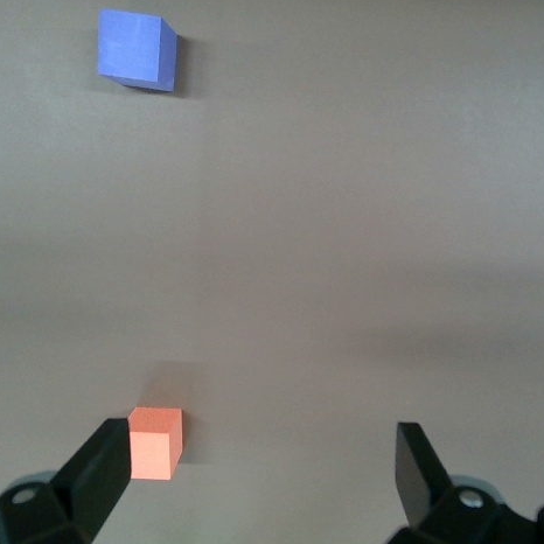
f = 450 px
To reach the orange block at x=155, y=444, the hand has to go left.
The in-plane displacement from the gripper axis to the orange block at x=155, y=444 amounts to 154 mm to the left and 195 mm down.
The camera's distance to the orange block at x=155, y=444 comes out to 535 mm.
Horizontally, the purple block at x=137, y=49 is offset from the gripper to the left.
